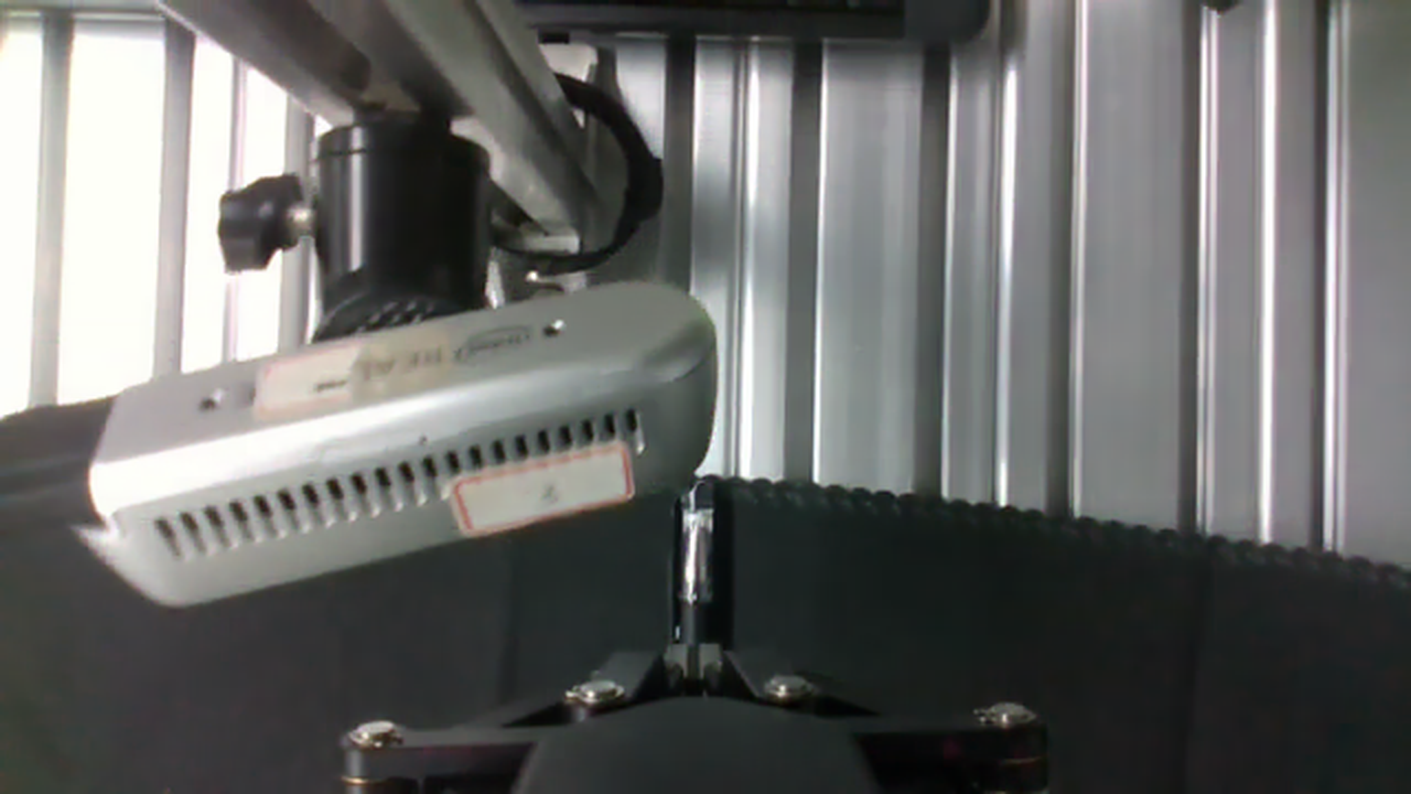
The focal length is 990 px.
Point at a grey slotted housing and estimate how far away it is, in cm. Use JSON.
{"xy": [397, 451], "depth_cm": 12.6}
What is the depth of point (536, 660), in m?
0.306
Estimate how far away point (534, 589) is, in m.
0.307
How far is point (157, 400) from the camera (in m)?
0.130
